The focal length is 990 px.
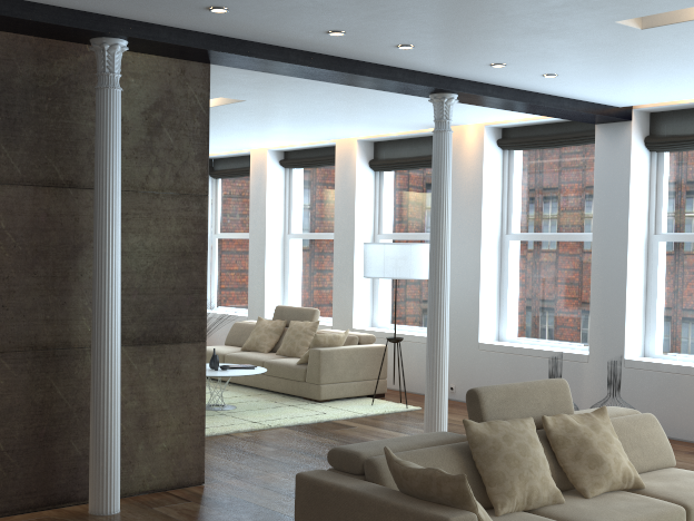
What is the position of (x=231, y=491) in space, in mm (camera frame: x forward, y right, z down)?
(6625, -782, 1566)

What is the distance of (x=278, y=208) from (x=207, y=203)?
6.99 metres

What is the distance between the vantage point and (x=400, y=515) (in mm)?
4123

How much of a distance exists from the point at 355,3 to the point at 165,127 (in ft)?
5.67

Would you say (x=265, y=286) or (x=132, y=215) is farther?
(x=265, y=286)

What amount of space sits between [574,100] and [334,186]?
16.0ft

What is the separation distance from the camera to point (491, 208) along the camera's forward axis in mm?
10772

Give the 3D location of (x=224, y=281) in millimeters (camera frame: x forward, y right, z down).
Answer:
(14958, -1875, 314)

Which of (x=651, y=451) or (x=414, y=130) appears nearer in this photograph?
(x=651, y=451)

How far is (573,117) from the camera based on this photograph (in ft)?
30.0

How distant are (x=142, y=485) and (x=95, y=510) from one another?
0.55 metres

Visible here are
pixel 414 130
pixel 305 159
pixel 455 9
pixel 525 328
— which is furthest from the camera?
pixel 305 159

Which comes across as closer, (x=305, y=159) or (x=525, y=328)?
(x=525, y=328)

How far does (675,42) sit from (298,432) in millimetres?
4563

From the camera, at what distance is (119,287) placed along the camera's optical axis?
6009 mm

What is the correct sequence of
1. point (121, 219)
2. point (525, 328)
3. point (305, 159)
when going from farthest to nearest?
point (305, 159)
point (525, 328)
point (121, 219)

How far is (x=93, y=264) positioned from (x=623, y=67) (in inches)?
158

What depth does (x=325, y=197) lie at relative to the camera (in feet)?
43.4

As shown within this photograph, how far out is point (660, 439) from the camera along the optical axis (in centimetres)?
597

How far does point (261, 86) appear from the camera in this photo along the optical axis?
8241 mm

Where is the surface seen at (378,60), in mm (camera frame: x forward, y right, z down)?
(7071, 222, -1417)

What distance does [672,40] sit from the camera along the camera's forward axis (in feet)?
20.7

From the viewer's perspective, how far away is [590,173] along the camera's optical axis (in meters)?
10.1
